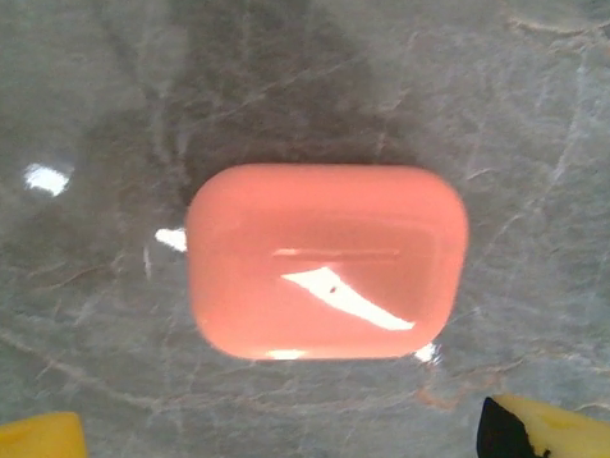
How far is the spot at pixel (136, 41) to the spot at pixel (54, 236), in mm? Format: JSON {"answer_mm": 48}
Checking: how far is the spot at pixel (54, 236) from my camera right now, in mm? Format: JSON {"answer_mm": 114}
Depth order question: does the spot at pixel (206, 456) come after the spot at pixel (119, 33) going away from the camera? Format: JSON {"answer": true}
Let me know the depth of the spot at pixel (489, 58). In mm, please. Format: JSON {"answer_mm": 111}
